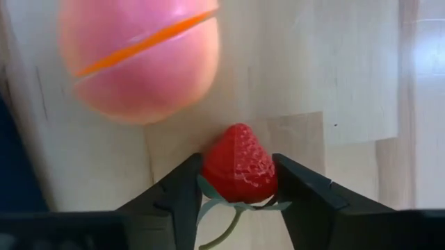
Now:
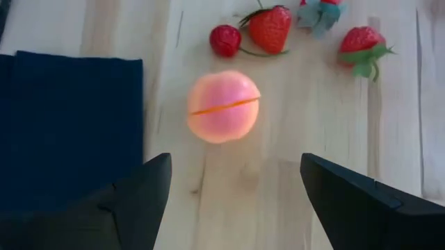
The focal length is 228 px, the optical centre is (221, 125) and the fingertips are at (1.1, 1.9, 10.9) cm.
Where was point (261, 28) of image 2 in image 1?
out of view
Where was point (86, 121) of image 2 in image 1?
out of view
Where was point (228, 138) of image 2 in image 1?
[171, 110]
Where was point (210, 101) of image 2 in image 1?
[97, 44]
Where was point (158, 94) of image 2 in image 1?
[18, 44]
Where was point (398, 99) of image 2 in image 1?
out of view
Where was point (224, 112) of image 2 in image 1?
[138, 60]
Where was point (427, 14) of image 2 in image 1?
out of view
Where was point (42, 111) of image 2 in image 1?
out of view
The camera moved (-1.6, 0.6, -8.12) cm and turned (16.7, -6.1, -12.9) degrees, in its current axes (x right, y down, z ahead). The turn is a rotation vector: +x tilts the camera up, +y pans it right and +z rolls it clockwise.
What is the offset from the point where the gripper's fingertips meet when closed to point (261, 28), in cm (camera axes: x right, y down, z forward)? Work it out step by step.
Match in image 1: out of view, so can't triangulate
Depth by eye ≈ 17.8 cm
Right of the camera = (x − centre x) × depth ÷ focal length = (261 − 221) × 17.8 ÷ 228 = 3.1 cm
Down from the camera = (y − centre y) × depth ÷ focal length = (28 − 125) × 17.8 ÷ 228 = -7.6 cm
From the fingertips = (right, down, depth) − fingertips = (3.1, -7.6, 17.8) − (1.1, 1.9, 10.9) = (2.0, -9.5, 6.9) cm
Between the fingers? no
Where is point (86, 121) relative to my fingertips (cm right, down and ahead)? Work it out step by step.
Match in image 1: out of view, so can't triangulate
Depth by eye ≈ 18.5 cm
Right of the camera ≈ -11.1 cm
Down from the camera ≈ -0.4 cm
From the fingertips = (right, down, depth) − fingertips = (-11.1, -0.4, 18.5) − (1.1, 1.9, 10.9) = (-12.2, -2.3, 7.6) cm
Between the fingers? no
